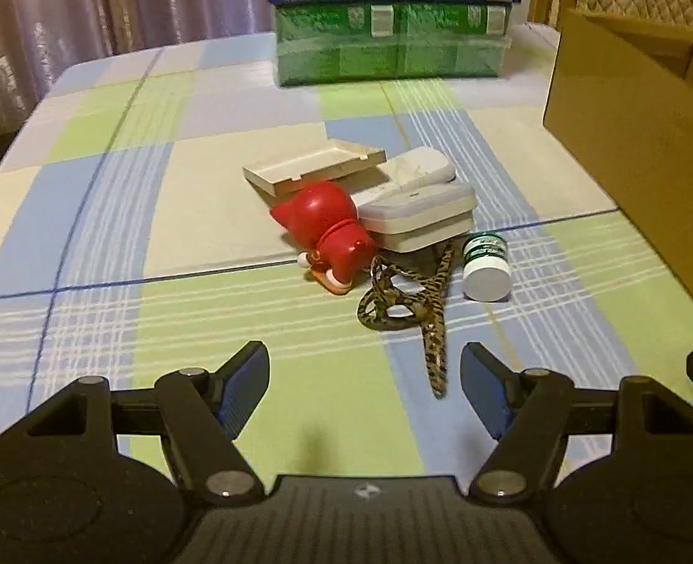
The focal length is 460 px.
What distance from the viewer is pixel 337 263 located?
0.28 metres

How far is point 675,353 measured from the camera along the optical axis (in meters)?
0.24

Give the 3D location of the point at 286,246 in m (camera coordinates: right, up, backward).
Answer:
(-0.041, 0.024, -0.314)

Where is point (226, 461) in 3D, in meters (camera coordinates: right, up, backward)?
(-0.019, -0.029, -0.069)

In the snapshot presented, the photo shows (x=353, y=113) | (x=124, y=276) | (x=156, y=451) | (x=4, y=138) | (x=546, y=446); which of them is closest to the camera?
(x=546, y=446)

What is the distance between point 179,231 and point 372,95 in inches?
10.02

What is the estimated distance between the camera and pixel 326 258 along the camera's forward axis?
0.28m

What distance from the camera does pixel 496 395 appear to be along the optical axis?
4.26 inches

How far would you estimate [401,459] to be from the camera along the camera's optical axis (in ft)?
0.71

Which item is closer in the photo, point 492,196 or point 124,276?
point 124,276

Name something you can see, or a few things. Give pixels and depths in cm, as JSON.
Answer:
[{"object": "table", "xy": [130, 230], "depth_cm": 32.5}]

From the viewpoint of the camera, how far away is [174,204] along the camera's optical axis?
0.34m

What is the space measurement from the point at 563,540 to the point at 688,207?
1.014ft

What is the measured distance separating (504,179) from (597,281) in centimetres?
12.1

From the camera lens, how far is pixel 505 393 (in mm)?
101

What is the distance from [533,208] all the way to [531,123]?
0.14 m

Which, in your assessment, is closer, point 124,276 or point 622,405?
point 622,405

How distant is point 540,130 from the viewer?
418 millimetres
